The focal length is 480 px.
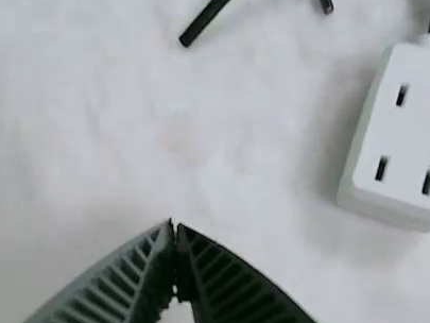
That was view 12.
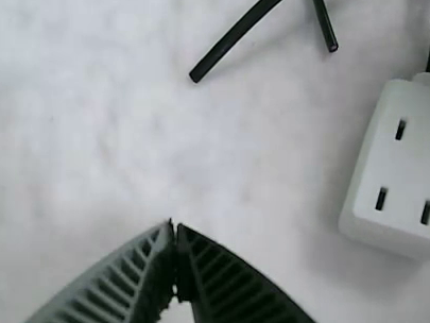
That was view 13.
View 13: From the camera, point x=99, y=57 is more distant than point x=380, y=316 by 1.0 inches.
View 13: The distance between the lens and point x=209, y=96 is 5.9 inches.
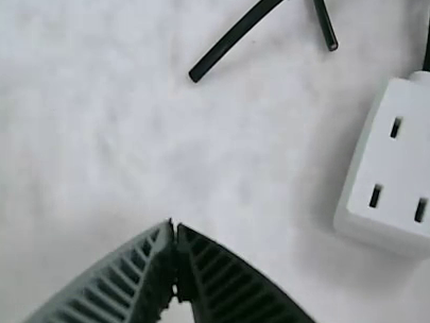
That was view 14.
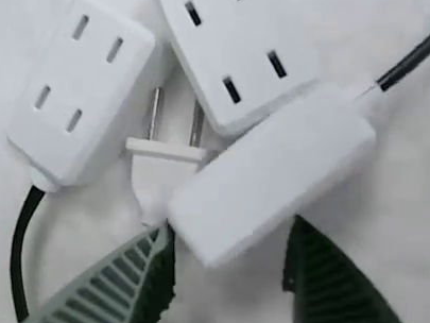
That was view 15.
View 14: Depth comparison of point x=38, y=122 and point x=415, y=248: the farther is point x=38, y=122.
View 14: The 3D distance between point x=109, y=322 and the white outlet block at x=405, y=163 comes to 3.3 inches.
